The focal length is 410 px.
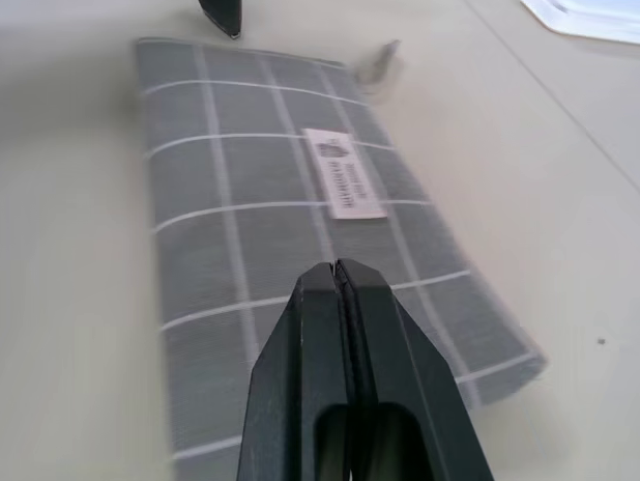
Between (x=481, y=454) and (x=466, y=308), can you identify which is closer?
(x=481, y=454)

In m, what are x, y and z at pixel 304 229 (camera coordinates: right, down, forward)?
(-0.006, -0.004, 0.160)

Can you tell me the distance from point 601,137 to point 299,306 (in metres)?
0.330

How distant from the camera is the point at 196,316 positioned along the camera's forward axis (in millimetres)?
133

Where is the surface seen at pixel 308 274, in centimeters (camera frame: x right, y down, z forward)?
(-0.3, 0.7, 8.8)

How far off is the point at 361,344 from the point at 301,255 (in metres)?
0.089

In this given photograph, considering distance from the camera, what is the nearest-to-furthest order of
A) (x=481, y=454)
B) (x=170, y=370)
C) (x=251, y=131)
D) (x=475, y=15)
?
(x=481, y=454)
(x=170, y=370)
(x=251, y=131)
(x=475, y=15)

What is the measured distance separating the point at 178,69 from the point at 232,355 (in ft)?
0.509

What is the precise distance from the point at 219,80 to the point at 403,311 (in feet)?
0.590

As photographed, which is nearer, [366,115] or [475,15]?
[366,115]

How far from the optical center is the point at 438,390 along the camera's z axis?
0.060 meters

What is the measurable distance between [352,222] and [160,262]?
77mm

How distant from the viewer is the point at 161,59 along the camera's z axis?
0.212 m

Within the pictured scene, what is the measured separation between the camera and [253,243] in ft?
0.501

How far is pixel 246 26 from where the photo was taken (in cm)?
29.2

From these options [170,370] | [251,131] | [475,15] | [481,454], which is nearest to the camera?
[481,454]

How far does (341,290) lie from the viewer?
0.079 meters

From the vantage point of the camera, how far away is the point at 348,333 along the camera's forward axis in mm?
69

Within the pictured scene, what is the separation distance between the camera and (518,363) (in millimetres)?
155

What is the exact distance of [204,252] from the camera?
0.485 ft

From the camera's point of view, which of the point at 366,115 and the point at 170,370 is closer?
the point at 170,370

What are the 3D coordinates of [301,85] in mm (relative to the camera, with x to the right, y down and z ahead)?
(-10, -86, 227)

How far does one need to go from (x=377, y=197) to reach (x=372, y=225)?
0.020 meters
